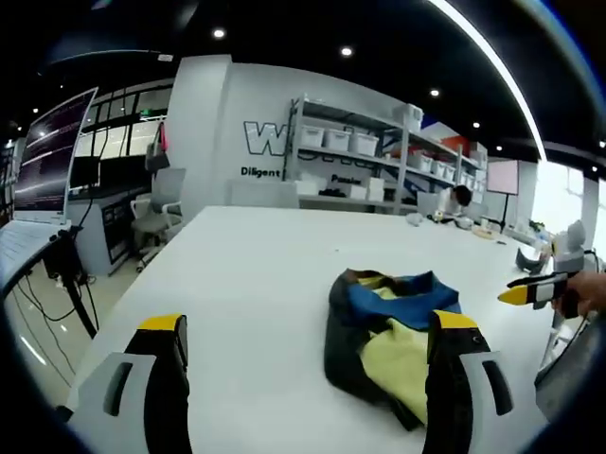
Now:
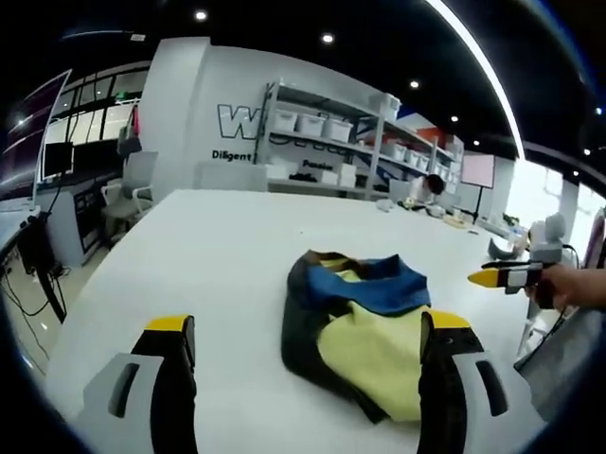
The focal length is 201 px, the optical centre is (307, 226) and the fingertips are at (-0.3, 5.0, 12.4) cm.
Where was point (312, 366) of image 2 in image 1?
[357, 381]
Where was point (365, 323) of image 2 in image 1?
[403, 339]
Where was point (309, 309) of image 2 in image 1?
[350, 326]
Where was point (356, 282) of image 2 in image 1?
[392, 299]
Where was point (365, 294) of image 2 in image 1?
[403, 311]
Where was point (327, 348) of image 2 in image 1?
[370, 364]
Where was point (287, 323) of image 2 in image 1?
[330, 340]
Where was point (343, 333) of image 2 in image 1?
[384, 349]
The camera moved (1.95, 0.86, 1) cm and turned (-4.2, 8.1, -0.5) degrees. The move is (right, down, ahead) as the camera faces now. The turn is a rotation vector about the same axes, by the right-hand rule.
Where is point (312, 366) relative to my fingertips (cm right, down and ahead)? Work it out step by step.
In image 1: (357, 381)
Lens distortion: too large to triangulate
Depth by eye ≈ 16.5 cm
Right of the camera ≈ 0.5 cm
Down from the camera ≈ 14.0 cm
From the fingertips = (right, down, depth) - fingertips = (0.5, 14.0, 16.5) - (-0.3, 5.0, 12.4) = (0.8, 9.0, 4.1) cm
Is that point where the fingertips would close? no
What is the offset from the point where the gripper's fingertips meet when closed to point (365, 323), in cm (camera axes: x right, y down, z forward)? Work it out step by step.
In image 1: (403, 339)
Lens distortion: too large to triangulate
Depth by eye ≈ 21.2 cm
Right of the camera ≈ 6.8 cm
Down from the camera ≈ 11.6 cm
From the fingertips = (right, down, depth) - fingertips = (6.8, 11.6, 21.2) - (-0.3, 5.0, 12.4) = (7.1, 6.6, 8.8) cm
Is that point where the fingertips would close? no
